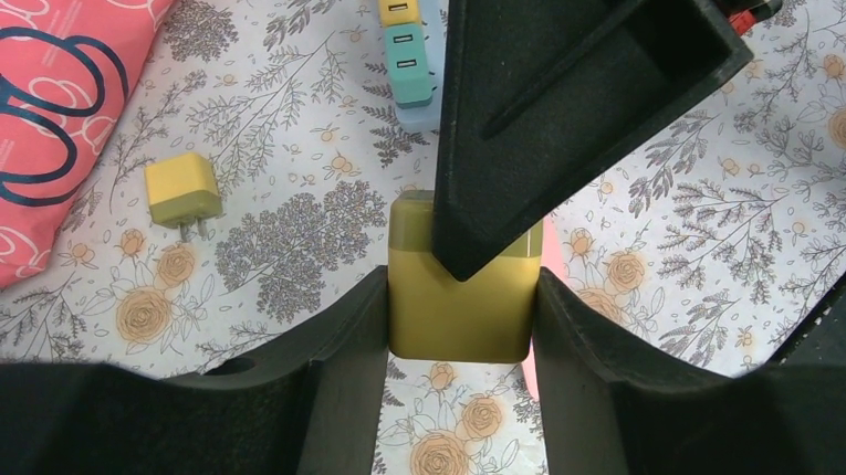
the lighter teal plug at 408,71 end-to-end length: 54 mm
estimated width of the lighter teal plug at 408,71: 25 mm
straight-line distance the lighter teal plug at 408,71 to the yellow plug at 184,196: 183 mm
